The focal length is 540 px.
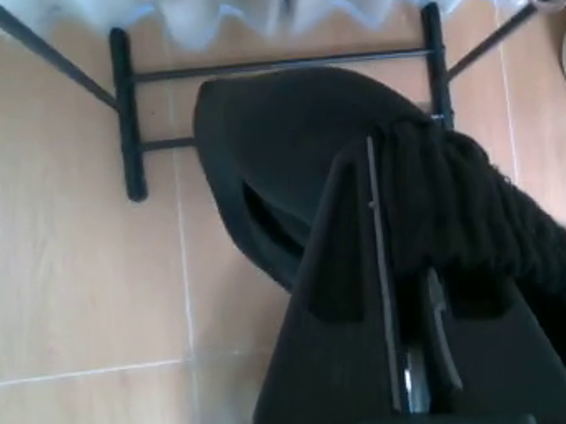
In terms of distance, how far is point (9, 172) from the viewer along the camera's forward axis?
1.310 m

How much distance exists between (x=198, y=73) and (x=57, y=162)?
14.94 inches

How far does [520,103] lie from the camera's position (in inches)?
52.62

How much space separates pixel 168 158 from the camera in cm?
131.7

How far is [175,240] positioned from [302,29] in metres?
0.591

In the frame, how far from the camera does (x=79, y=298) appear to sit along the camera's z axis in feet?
4.262

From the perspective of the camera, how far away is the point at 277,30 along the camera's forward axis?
132.8cm

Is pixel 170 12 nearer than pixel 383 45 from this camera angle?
Yes

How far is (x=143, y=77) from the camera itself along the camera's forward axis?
1.314 m

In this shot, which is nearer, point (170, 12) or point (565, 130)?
point (170, 12)

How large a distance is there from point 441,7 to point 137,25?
740mm

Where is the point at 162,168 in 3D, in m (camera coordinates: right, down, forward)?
(-0.277, -0.104, 1.317)

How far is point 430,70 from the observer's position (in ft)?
4.360

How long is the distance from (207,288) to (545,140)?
3.015ft

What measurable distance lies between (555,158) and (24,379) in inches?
53.45

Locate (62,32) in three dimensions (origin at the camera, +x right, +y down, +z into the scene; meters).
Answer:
(-0.514, -0.426, 1.329)

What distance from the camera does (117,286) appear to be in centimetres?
130.3

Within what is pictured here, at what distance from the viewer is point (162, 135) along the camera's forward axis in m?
1.321

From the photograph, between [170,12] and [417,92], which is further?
[417,92]

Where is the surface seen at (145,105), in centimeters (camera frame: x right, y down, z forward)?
(-31.9, -25.4, 132.3)

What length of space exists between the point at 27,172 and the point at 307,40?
717 mm
